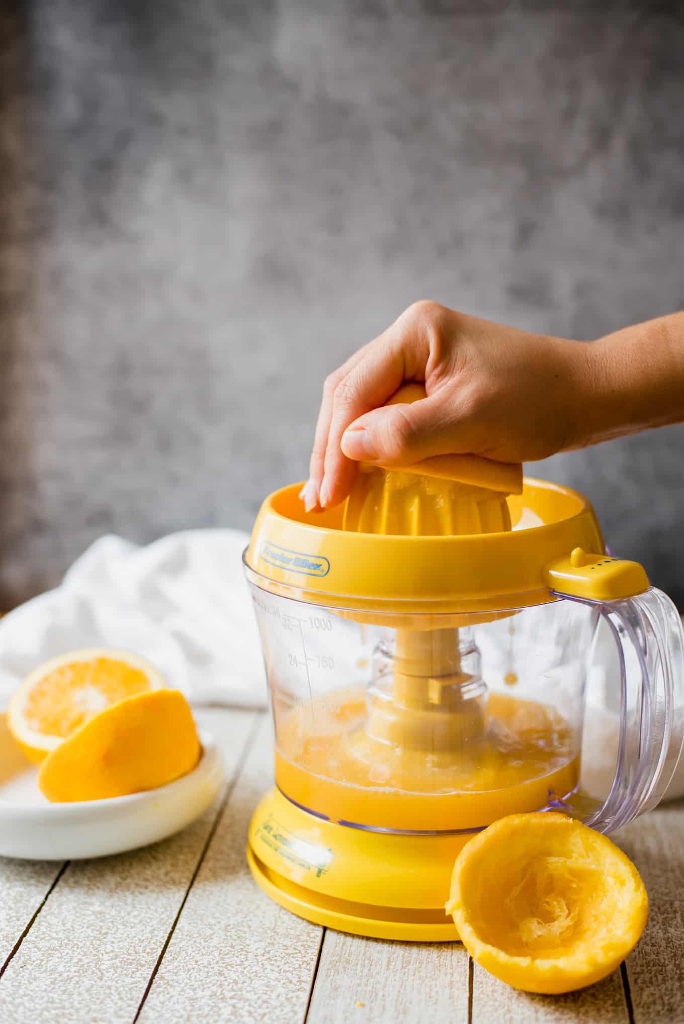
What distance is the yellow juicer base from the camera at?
I'd say 621 mm.
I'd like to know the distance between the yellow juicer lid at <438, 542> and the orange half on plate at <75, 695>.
Straight line: 240 mm.
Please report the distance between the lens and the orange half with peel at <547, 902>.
Its depth is about 588 mm.
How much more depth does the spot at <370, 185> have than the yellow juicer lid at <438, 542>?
About 374 mm further away.
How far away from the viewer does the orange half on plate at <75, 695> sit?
About 728 mm from the camera.
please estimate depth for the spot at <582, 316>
That's 943 mm.
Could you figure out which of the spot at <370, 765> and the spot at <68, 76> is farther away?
The more distant is the spot at <68, 76>.
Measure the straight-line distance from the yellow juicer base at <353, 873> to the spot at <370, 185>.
Around 503 mm, point to point.
